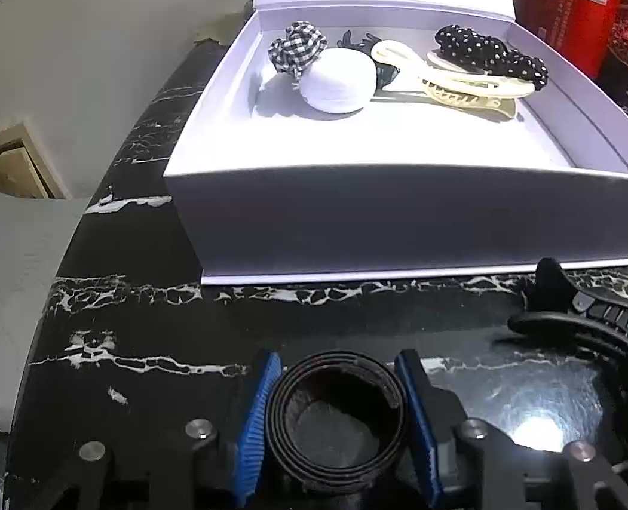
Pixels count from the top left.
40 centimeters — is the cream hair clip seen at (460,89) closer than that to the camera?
yep
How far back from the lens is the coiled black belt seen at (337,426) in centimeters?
roughly 11.4 centimeters
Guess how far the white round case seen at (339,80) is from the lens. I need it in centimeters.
roughly 20.3 centimeters
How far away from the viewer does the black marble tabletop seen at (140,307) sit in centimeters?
roughly 14.9 centimeters
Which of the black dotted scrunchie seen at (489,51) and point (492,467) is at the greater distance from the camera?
the black dotted scrunchie seen at (489,51)
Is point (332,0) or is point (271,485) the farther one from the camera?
point (332,0)
